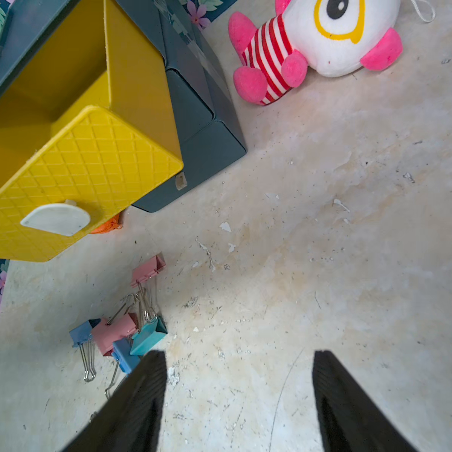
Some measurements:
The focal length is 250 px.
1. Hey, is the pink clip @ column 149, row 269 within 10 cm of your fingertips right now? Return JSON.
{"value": false}
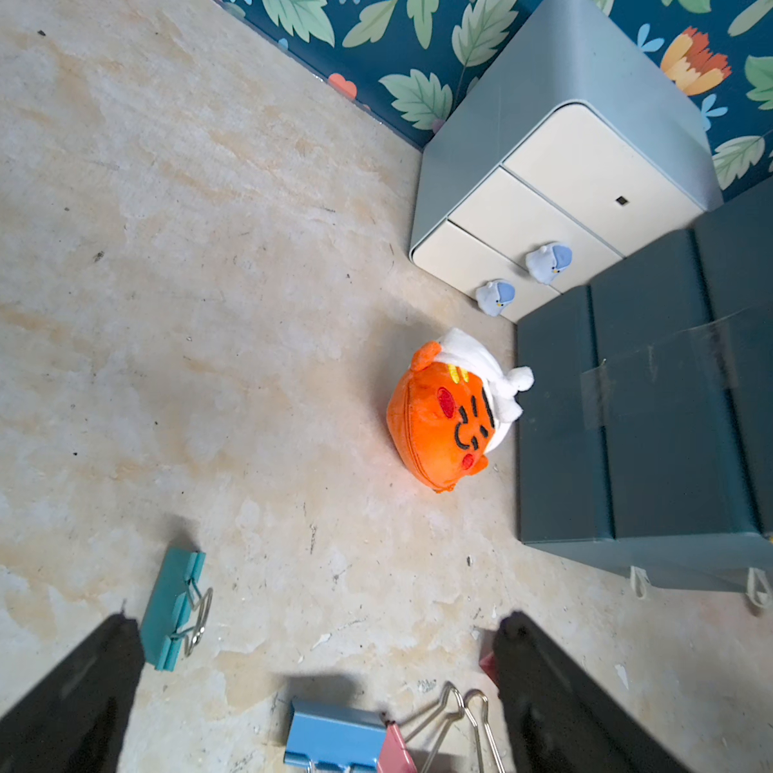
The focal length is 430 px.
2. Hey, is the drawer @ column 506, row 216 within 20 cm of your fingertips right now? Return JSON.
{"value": false}
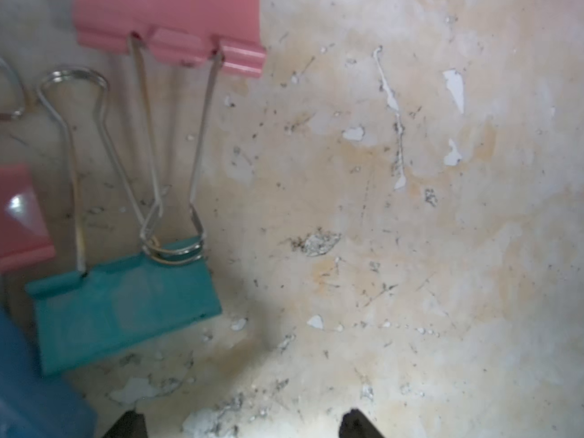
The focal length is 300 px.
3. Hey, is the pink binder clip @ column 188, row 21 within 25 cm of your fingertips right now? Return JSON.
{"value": true}
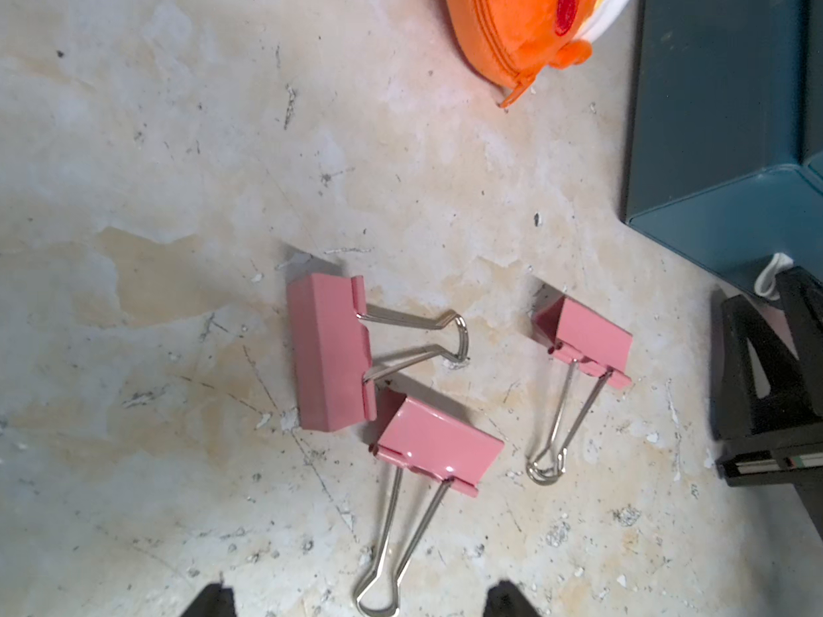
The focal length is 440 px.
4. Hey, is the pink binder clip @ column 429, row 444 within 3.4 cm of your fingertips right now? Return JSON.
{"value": false}
